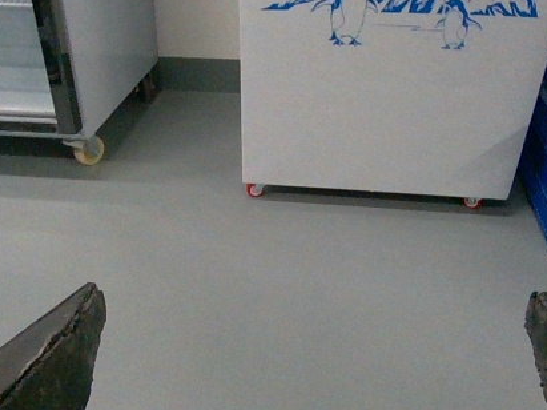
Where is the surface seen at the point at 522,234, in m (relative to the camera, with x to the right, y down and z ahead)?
(0.433, 0.052, 0.927)

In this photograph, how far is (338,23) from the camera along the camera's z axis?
2.621 feet

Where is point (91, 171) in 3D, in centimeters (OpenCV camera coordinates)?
(-37.1, -6.9, 107.4)

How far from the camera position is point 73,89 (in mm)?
905

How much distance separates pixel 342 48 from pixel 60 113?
1.649ft

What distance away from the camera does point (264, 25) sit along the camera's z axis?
0.81 m

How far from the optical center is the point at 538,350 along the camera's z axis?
98 millimetres

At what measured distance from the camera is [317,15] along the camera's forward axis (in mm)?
797

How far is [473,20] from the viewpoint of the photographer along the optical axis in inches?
30.48

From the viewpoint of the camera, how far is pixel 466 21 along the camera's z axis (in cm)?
77.6

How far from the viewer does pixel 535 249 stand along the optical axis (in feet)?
2.93

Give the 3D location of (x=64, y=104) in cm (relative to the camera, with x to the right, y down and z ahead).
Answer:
(-36.5, -17.6, 91.8)

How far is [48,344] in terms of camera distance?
3.11 inches
